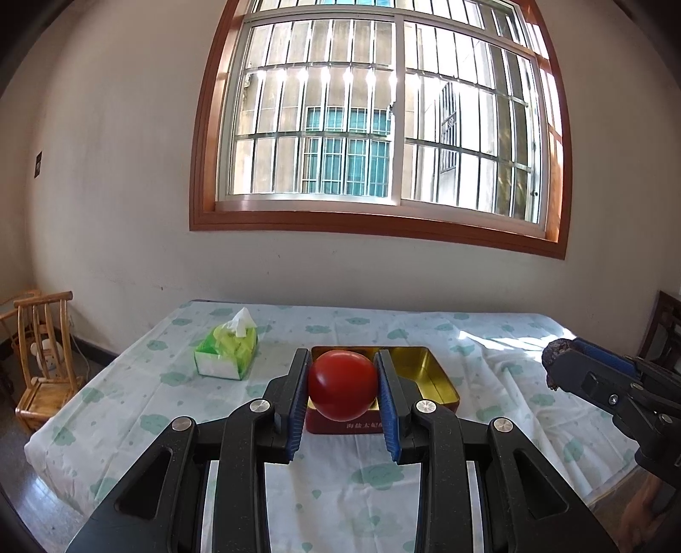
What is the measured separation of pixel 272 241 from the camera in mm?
876

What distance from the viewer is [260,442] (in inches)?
2.63

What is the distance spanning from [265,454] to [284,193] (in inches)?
39.92

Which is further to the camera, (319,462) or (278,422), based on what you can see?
(319,462)

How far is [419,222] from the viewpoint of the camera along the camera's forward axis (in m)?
0.821

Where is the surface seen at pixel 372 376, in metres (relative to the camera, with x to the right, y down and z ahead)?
(0.013, 0.037, 0.104)

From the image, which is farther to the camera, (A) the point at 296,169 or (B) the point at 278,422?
(A) the point at 296,169

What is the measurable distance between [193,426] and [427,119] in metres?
1.216

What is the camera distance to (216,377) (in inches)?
17.15

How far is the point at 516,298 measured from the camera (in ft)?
2.913

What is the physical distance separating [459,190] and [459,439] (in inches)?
45.41

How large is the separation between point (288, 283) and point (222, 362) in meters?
0.511

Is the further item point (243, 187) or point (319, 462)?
point (243, 187)

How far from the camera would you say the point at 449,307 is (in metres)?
0.911

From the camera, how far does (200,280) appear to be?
929 millimetres

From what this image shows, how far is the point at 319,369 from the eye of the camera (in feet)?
0.341

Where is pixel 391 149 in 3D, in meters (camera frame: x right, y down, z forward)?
(0.186, -0.515, 0.865)
